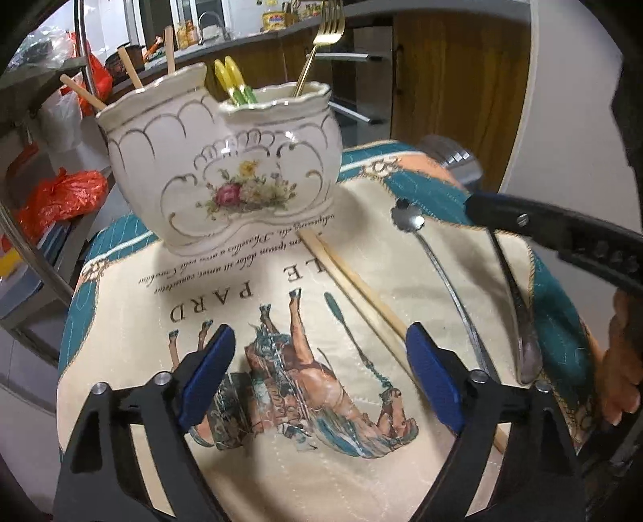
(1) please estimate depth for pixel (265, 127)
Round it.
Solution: 13 centimeters.
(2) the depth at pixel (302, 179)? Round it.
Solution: 16 centimeters.
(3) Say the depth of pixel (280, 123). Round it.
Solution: 13 centimeters.
